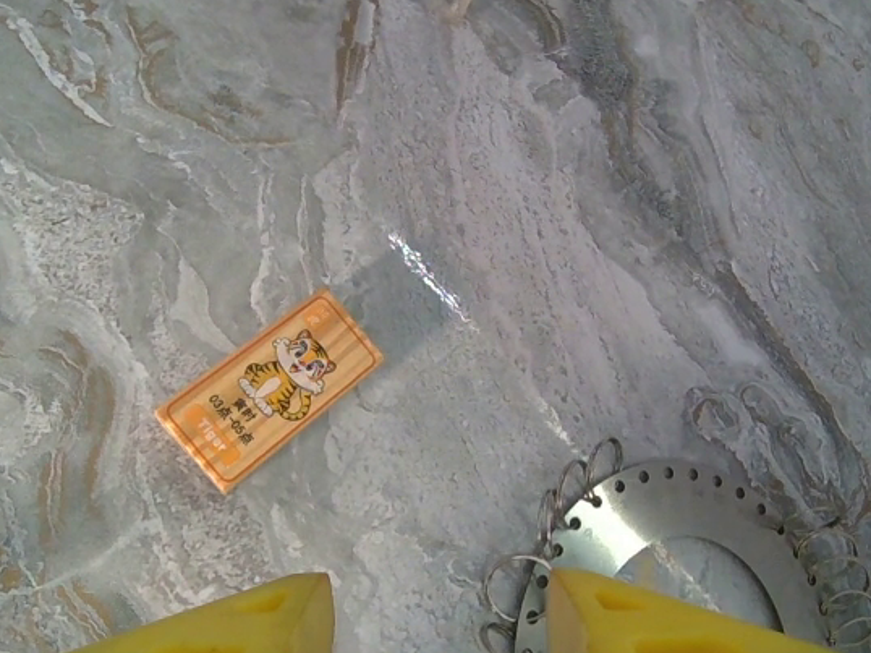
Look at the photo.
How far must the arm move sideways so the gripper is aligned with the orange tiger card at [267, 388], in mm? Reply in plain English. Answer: Compared with the fingertips, the orange tiger card at [267, 388] sits off to the side by 47 mm to the left.
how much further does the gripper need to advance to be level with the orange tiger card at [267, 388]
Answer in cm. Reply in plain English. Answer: Moving straight along its axis, the tool tip reaches the level of the orange tiger card at [267, 388] after 8.8 cm.
